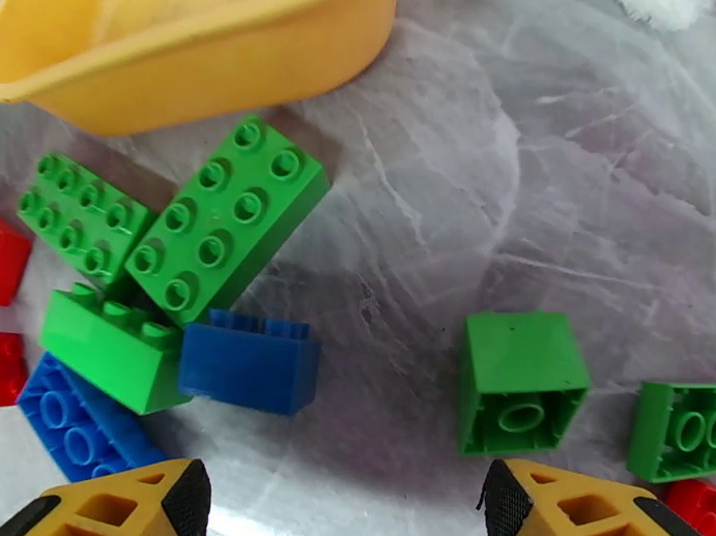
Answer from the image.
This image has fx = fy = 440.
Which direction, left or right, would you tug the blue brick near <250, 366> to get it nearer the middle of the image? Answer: right
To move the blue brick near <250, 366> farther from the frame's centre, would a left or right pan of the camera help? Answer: right
